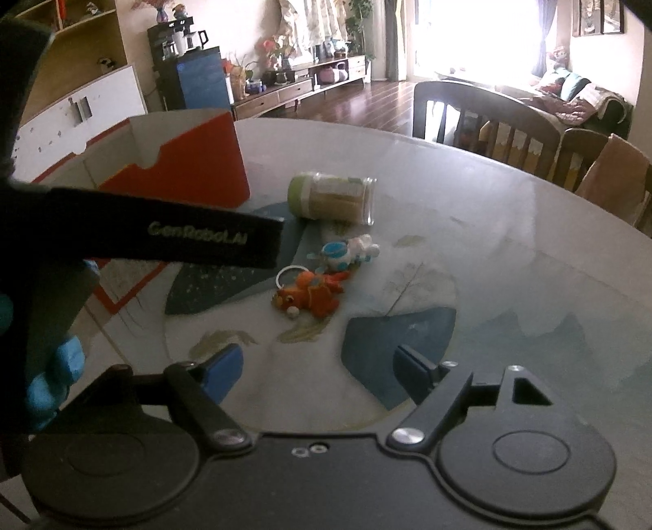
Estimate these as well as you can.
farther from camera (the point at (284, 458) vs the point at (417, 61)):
The point at (417, 61)
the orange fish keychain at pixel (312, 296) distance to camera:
8.7 in
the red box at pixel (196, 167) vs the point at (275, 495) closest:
The point at (275, 495)
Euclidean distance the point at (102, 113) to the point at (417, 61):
170.1 in
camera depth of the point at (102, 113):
51.4 in
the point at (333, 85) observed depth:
124.0 in
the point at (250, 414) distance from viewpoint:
6.9 in
